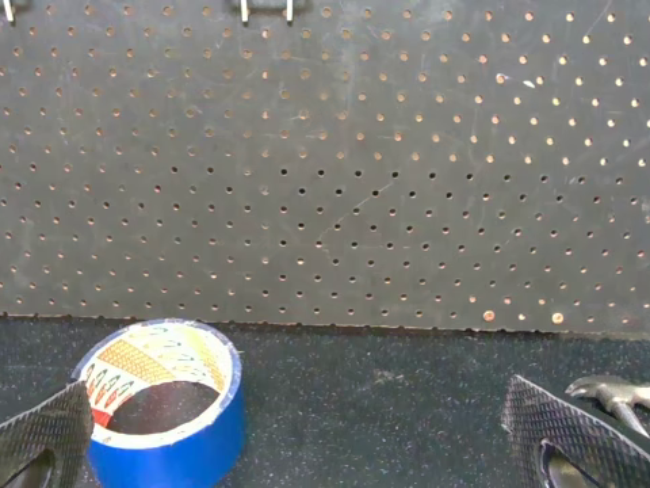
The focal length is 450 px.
Would the hammer @ (619,395) survive a crop that discards everything to the right of the gripper?
A. no B. yes
=> A.
If I nudge the blue tape roll @ (159,399) horizontally to decrease its separation from the gripper, does it move right or left?
A. right B. left
=> A.
Which half of the photo would you search to find the hammer @ (619,395), right or left?
A. left B. right
=> B.
